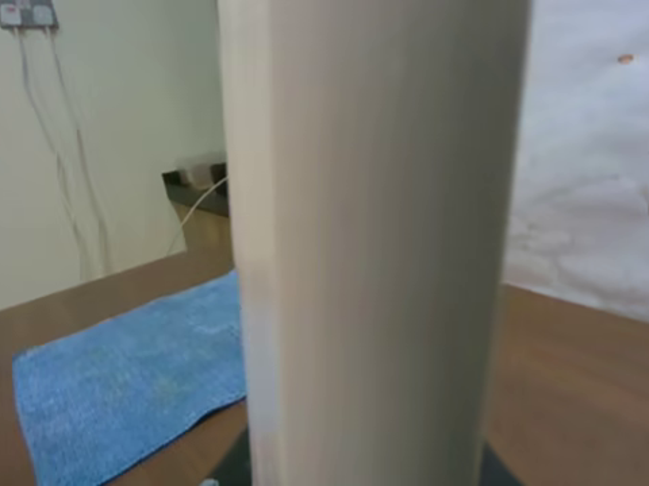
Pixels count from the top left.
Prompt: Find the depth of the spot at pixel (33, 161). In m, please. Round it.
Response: It's 1.40m away.

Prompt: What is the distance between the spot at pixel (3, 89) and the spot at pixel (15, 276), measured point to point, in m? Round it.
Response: It's about 0.55m.

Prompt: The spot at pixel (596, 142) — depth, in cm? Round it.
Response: Maybe 41cm.

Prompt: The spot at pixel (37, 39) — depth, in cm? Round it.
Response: Approximately 136cm.

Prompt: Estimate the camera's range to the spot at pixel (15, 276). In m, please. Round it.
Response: Estimated at 1.42m.

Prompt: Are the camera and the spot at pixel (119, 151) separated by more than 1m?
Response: yes

